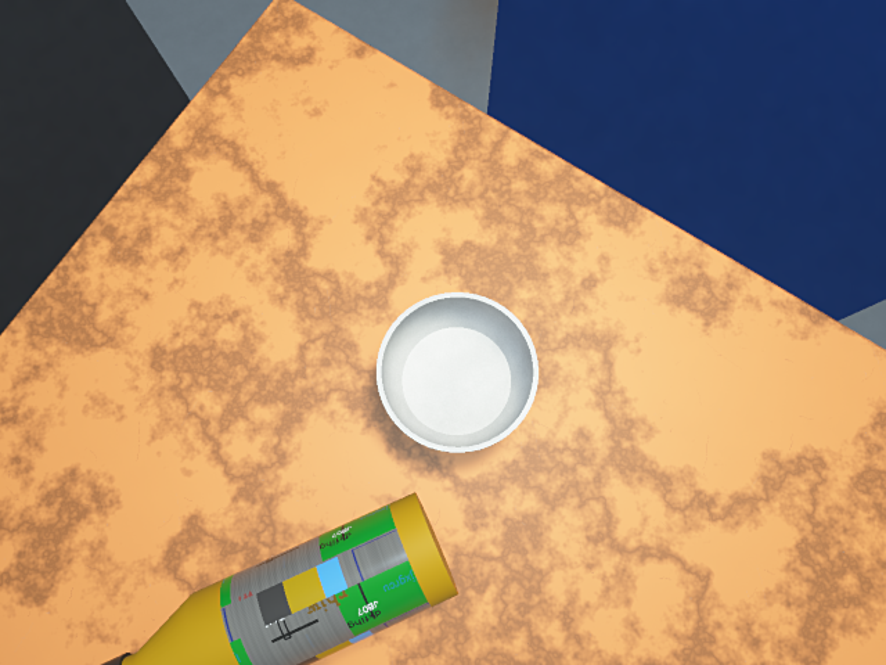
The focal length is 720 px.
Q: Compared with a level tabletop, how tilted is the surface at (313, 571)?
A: Around 28°
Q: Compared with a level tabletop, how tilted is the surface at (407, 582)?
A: Around 22°
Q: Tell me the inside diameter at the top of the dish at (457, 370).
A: Around 8.4 cm
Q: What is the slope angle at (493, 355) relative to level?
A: Around 1°
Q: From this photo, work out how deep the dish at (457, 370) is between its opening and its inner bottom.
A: Around 3.5 cm
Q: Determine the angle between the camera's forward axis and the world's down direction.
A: Around 13°
